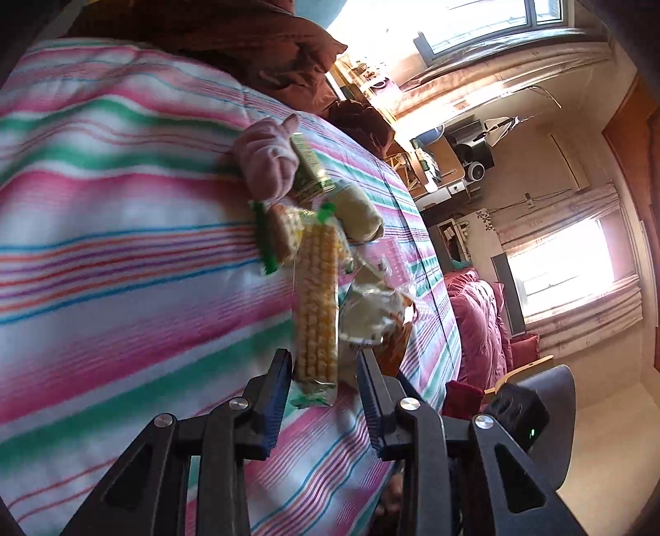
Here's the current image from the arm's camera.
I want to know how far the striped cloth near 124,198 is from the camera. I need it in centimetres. 10.4 cm.
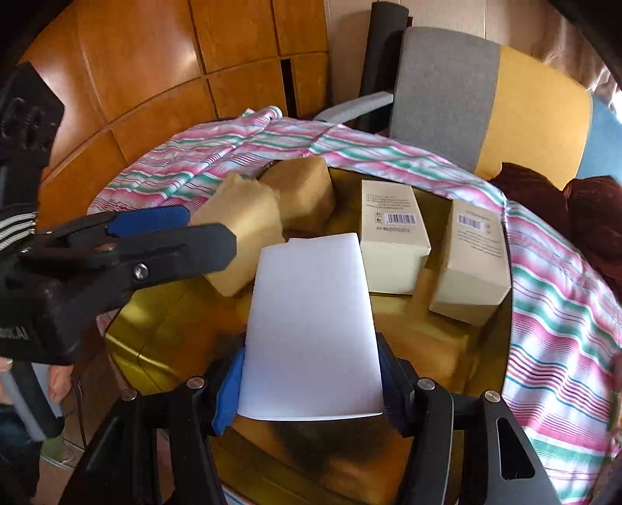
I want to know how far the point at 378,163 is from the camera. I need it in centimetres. 32.6 cm.
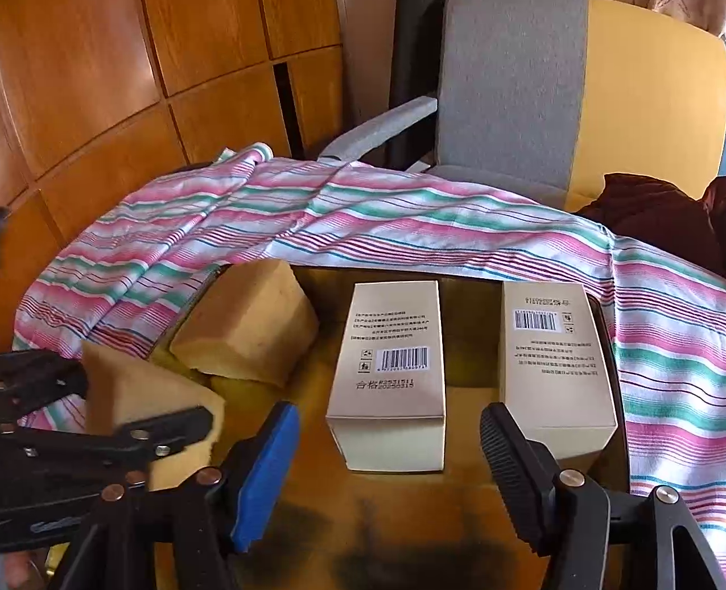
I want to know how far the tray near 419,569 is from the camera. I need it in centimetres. 13.2 cm.
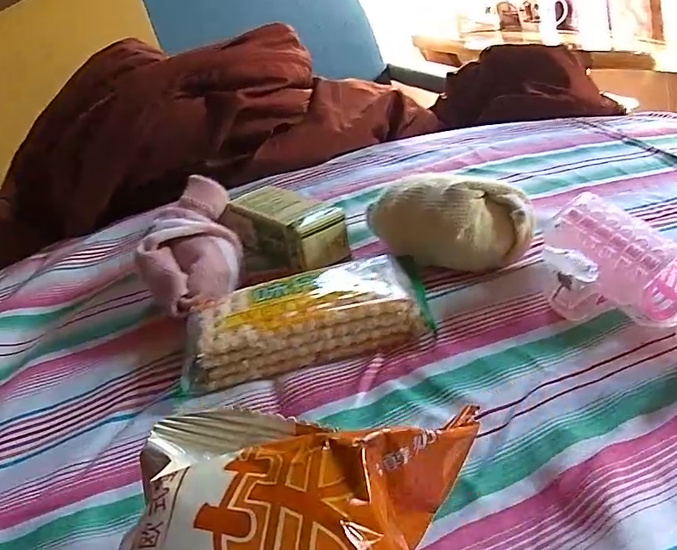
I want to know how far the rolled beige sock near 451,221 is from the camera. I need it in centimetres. 23.2 cm.
